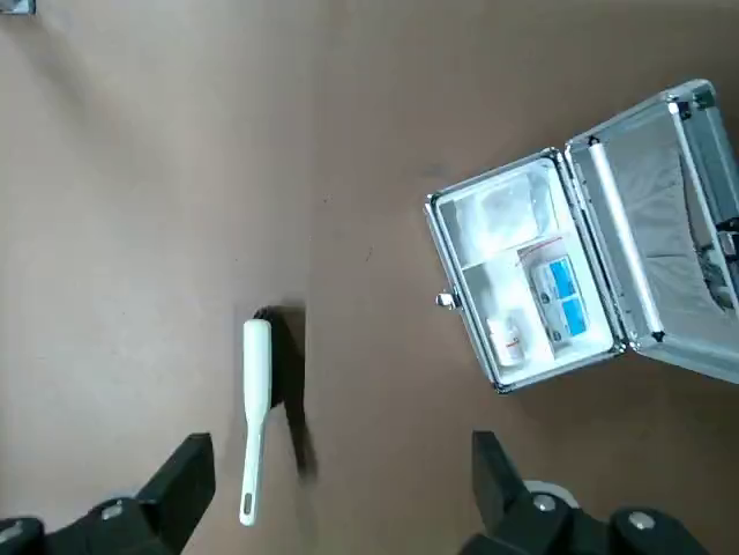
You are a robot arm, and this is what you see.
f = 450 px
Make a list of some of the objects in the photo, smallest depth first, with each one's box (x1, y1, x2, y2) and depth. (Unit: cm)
silver first aid case: [425, 80, 739, 392]; 50.9 cm
small white bottle: [486, 318, 525, 367]; 53.7 cm
white brush: [239, 319, 273, 526]; 61.0 cm

